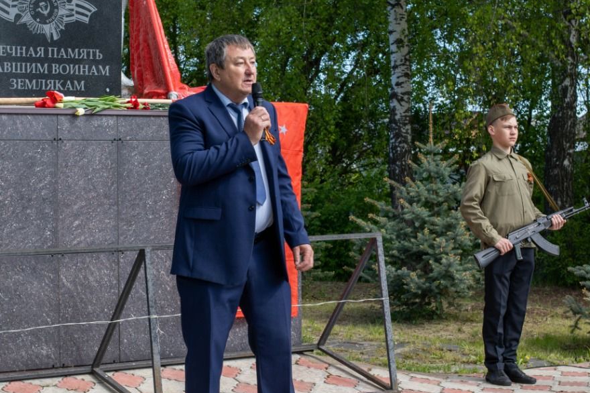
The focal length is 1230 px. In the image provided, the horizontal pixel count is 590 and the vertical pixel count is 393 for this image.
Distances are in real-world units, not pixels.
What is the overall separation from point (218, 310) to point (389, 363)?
222 cm

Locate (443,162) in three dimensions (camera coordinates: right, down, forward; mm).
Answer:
(1662, -380, 13778)

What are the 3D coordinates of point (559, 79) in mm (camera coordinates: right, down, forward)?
(3612, -1599, 16825)

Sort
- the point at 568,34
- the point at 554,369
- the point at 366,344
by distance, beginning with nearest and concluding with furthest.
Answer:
the point at 554,369 → the point at 366,344 → the point at 568,34

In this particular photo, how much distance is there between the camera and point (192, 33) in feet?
71.2

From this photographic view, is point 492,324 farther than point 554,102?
No

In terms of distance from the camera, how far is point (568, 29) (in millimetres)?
16002

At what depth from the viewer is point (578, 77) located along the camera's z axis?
16.8m

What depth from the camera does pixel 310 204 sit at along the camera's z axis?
62.7 ft

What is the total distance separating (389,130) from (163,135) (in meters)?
10.2

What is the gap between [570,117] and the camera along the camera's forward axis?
1644 centimetres

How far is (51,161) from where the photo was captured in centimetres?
771

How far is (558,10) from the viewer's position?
16074 millimetres

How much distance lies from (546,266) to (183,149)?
38.2 ft

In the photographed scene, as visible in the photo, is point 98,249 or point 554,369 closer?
point 98,249

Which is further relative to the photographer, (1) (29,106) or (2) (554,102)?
(2) (554,102)

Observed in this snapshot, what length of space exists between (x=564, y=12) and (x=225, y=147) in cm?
1146

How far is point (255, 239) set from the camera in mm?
5779

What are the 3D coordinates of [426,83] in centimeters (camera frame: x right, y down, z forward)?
(202, -174, 1887)

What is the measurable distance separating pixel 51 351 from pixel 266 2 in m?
12.2

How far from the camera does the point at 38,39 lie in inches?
338

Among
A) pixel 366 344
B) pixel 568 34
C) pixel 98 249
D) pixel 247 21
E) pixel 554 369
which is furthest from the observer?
pixel 247 21

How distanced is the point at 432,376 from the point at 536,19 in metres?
8.65
